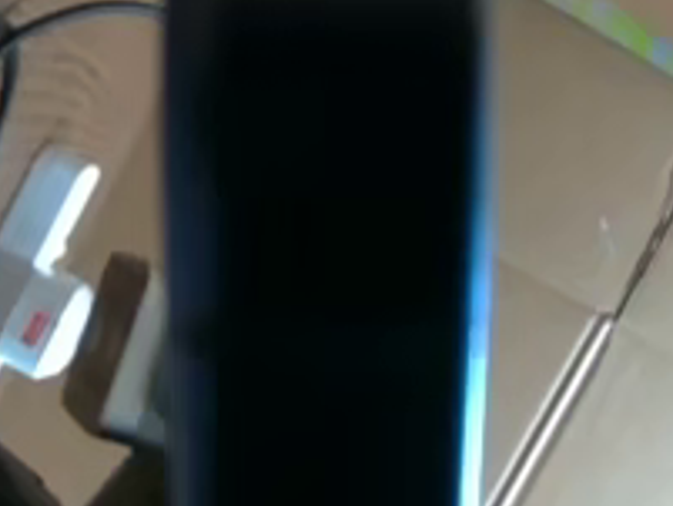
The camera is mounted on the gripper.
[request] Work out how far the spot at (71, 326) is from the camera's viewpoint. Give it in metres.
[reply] ~0.550 metres
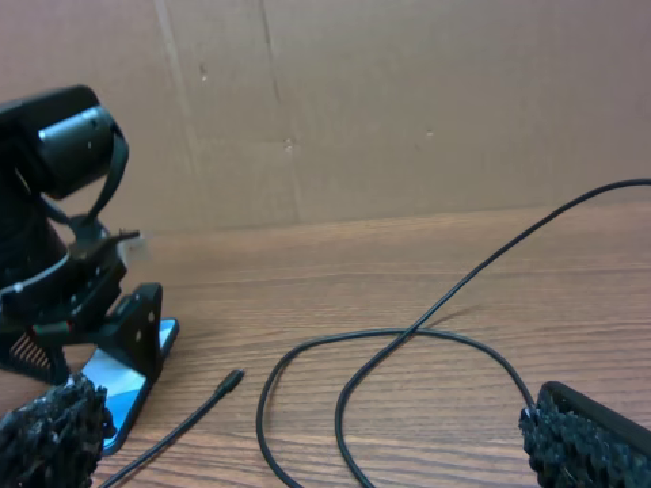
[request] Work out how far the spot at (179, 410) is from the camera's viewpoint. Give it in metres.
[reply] ~0.350 metres
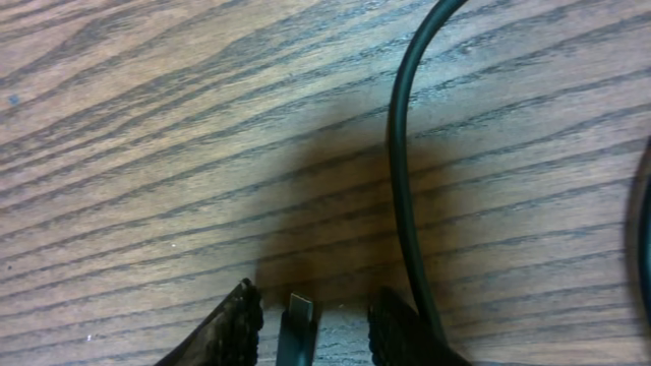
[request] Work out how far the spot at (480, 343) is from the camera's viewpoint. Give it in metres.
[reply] ~0.094 metres
